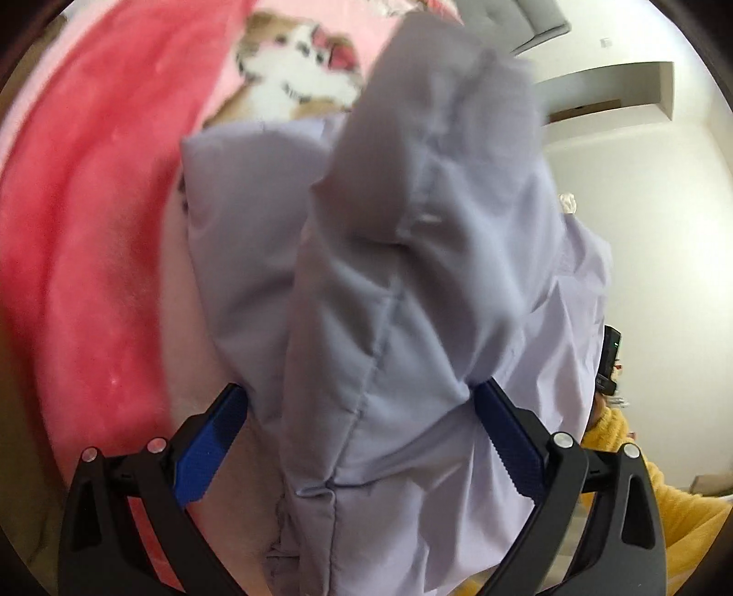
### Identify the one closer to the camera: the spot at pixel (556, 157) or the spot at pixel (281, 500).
the spot at pixel (281, 500)

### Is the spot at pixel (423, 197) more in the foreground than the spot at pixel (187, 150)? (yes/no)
yes

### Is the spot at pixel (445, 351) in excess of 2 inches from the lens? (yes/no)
yes

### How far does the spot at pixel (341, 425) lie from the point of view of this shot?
3.0 inches

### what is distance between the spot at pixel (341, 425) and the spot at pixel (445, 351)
1.5 inches

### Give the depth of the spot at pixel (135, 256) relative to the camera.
3.2 inches

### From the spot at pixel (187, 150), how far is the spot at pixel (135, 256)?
2.0 inches

